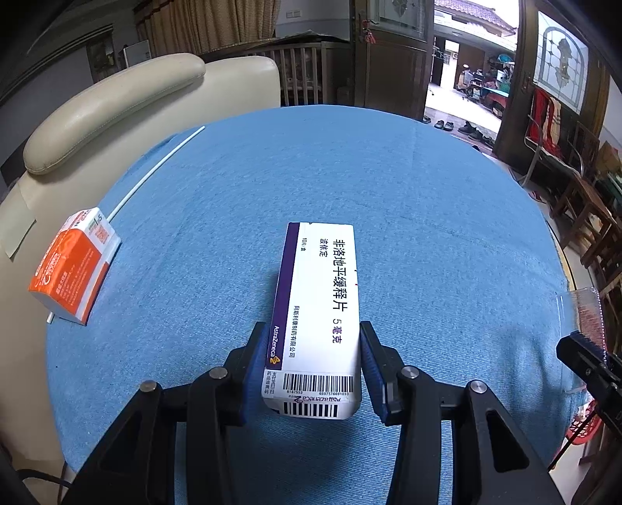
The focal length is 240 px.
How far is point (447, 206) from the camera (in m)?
0.271
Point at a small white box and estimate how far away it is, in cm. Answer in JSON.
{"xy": [311, 374], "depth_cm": 10.1}
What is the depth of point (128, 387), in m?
0.147
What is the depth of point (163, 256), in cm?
23.9
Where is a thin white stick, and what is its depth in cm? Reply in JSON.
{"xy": [113, 213], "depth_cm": 30.4}
